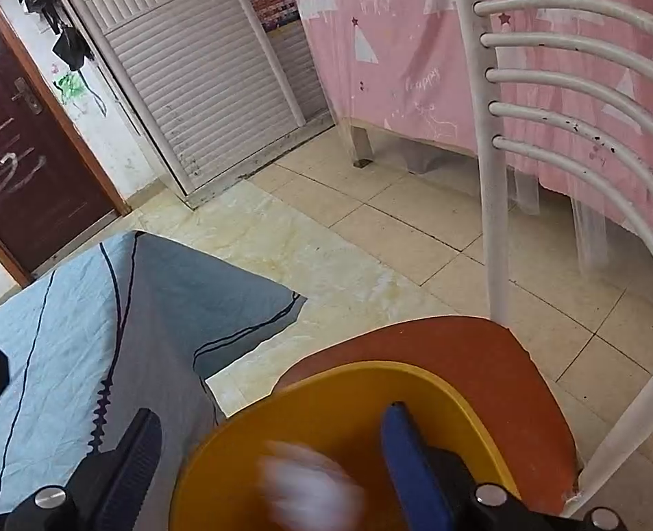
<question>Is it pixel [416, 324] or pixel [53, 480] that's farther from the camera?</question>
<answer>The more distant is pixel [416, 324].</answer>
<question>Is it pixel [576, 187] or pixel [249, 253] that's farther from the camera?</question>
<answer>The more distant is pixel [249, 253].</answer>
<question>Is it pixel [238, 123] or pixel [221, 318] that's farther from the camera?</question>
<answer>The more distant is pixel [238, 123].</answer>
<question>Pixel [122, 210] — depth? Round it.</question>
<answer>Maybe 96 inches.</answer>
